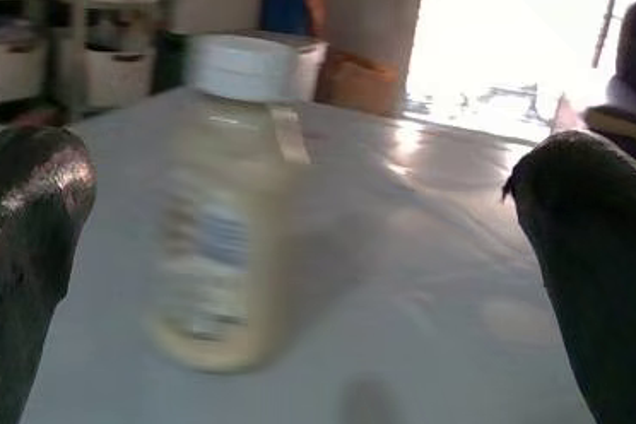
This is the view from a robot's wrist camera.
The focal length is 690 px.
[request] How long does the bottle measure from end to end? [centimetres] Number only.
[reply] 13
